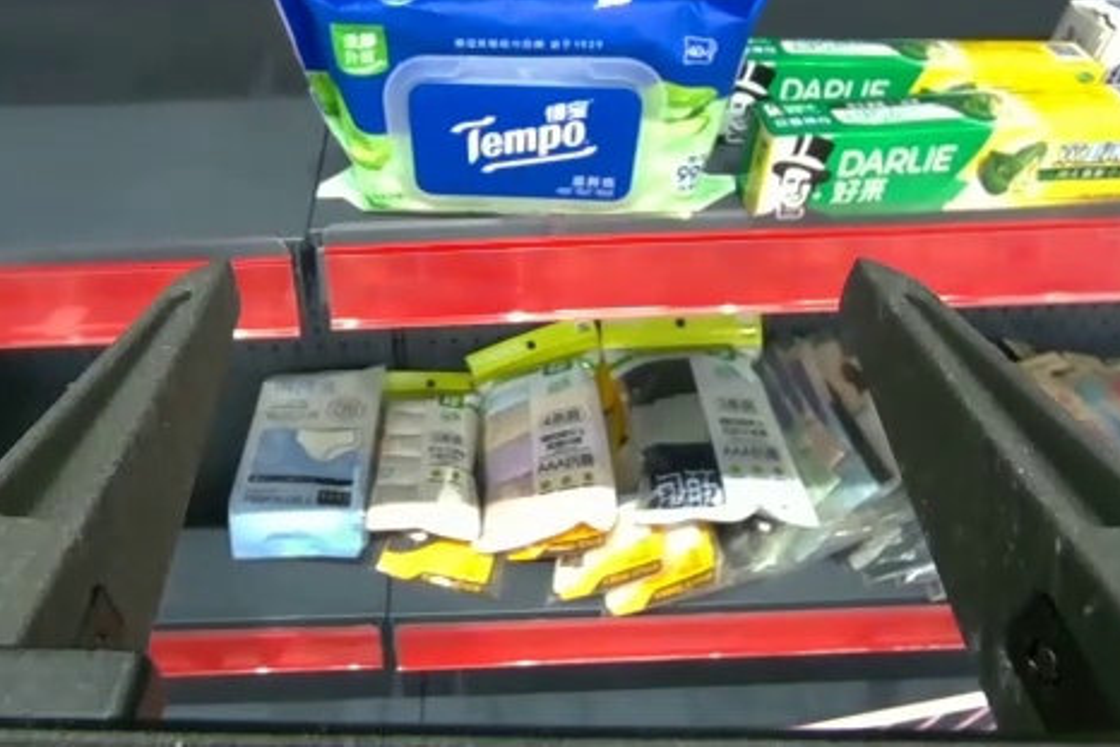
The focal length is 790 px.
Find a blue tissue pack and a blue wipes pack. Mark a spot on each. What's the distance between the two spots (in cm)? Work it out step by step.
Blue tissue pack: at (304, 467), depth ~ 72.1 cm
Blue wipes pack: at (517, 97), depth ~ 31.8 cm
Offset in the image plane ~ 28.3 cm
Depth offset = 72.1 - 31.8 = 40.3 cm
Distance = sqrt(offset in the image plane**2 + depth offset**2) = sqrt(28.3**2 + 40.3**2) = 49.2 cm
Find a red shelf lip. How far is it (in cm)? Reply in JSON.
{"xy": [465, 647], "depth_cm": 69.5}
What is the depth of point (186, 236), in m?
0.37
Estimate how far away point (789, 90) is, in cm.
39.4
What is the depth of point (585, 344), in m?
0.79
